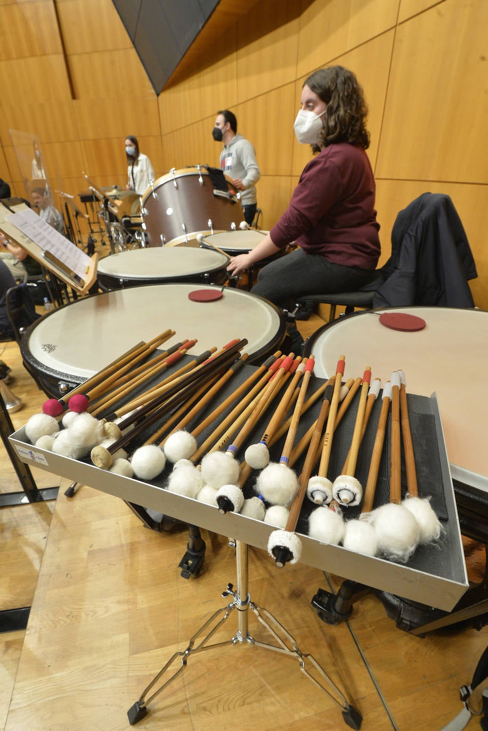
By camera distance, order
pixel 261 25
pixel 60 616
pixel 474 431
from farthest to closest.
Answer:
pixel 261 25 > pixel 60 616 > pixel 474 431

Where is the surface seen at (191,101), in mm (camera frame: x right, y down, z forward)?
(-818, -4126, 5711)

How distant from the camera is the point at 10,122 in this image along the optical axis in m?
6.93

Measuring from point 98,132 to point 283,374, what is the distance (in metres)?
8.40

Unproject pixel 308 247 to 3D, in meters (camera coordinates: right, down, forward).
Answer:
(0.28, -0.51, 1.58)

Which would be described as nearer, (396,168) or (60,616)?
(60,616)

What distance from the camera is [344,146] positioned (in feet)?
4.58

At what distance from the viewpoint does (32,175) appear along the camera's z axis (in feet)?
9.95

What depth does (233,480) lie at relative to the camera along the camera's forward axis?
0.45 meters

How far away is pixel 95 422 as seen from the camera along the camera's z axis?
1.68 ft

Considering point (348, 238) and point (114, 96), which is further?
point (114, 96)

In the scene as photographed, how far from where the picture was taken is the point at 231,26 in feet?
13.1

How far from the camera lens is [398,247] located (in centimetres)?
152

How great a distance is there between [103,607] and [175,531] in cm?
32

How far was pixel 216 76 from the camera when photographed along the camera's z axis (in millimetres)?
4672

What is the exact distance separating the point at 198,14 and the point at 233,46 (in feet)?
1.44

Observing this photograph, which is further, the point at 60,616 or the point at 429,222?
the point at 429,222

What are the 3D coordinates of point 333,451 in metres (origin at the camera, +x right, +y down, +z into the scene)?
(0.13, 0.13, 0.54)

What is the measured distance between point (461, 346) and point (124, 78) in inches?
336

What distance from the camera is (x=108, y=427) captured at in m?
0.52

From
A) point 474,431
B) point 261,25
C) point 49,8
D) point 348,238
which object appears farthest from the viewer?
point 49,8

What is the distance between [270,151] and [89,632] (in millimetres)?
3933

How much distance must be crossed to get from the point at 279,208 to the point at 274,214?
183 millimetres
